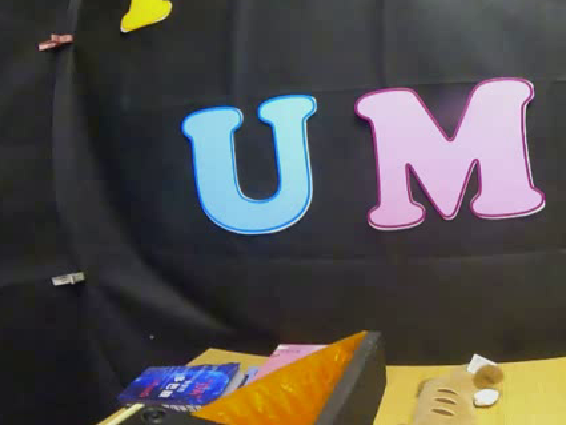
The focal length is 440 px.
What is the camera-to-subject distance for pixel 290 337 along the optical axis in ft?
3.418

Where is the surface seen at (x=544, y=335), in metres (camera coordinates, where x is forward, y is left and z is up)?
(0.786, -0.525, -0.324)

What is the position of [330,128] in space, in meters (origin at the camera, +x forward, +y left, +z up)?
(0.914, -0.098, 0.201)

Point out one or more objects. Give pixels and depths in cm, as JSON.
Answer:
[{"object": "dark blue booklet", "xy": [180, 384], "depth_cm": 83.9}, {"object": "small tan plush toy", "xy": [438, 417], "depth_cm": 56.0}]

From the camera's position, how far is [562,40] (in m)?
0.686

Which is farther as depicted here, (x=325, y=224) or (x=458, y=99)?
(x=325, y=224)

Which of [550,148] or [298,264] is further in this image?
[298,264]

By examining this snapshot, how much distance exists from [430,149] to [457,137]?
0.200ft

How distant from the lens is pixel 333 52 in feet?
2.928

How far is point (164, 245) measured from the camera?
1162mm

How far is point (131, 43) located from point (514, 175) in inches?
43.69

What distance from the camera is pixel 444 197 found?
32.79 inches

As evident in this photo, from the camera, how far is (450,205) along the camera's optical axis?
830 millimetres

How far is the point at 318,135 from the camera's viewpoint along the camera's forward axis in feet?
3.040

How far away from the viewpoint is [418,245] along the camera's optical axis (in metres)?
0.870

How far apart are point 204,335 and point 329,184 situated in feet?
2.019

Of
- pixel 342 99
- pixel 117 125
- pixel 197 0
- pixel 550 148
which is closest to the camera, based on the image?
pixel 550 148

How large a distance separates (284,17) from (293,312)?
30.31 inches
